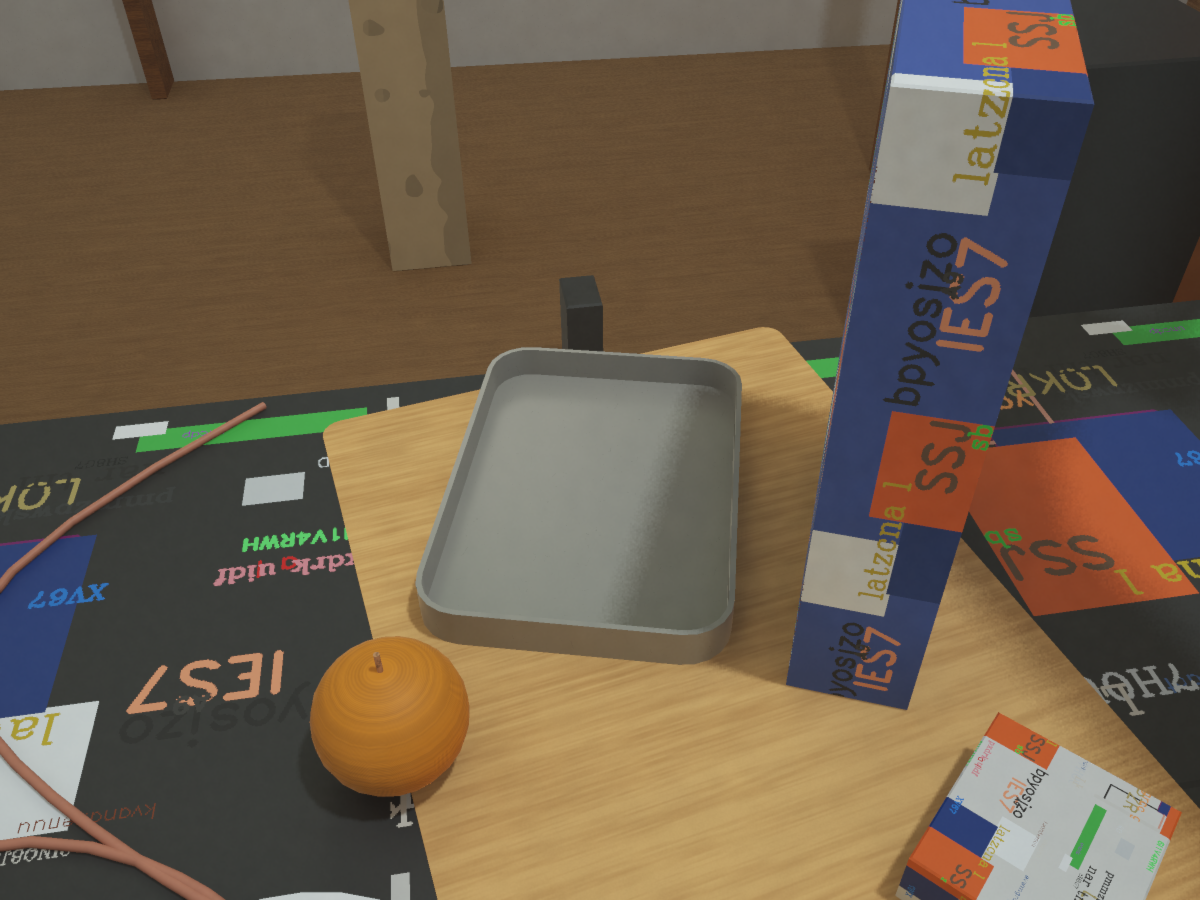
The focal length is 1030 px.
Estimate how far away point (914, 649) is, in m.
0.433
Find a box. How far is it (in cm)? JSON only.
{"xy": [934, 323], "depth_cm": 33.4}
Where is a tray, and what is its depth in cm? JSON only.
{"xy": [591, 509], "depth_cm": 55.5}
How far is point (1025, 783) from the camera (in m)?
0.399
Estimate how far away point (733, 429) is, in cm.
60.5
